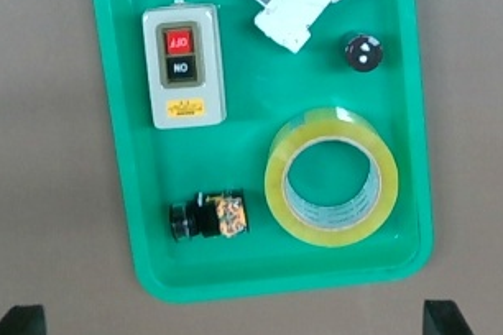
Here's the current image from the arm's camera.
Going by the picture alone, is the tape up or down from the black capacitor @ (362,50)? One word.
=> down
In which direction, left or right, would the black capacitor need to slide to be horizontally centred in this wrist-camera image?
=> left
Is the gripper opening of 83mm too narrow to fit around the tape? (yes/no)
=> yes
